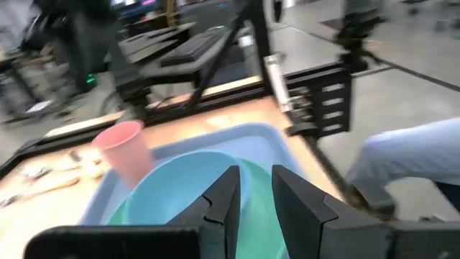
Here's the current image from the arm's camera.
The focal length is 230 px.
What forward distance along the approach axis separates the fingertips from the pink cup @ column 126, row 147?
To be level with the pink cup @ column 126, row 147, the gripper must still advance 0.260 meters.
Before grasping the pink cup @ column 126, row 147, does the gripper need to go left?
Yes
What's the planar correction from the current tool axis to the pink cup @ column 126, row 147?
Aligning the claw with the pink cup @ column 126, row 147 in the end effector's frame takes 0.187 meters to the left and 0.102 meters down.
